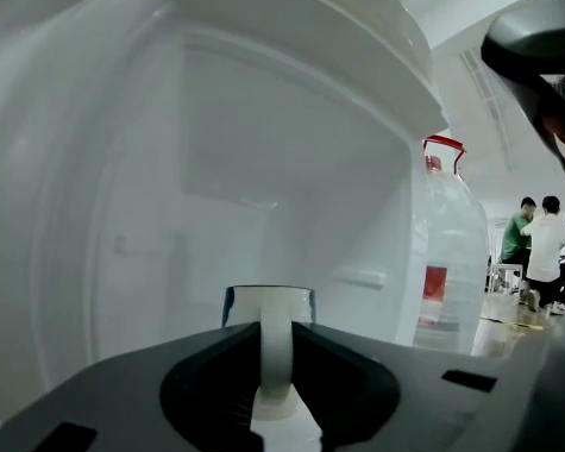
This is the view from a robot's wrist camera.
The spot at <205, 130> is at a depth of 18.2 cm.
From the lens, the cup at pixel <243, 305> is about 10.2 cm away.
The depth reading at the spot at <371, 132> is 16.1 cm.
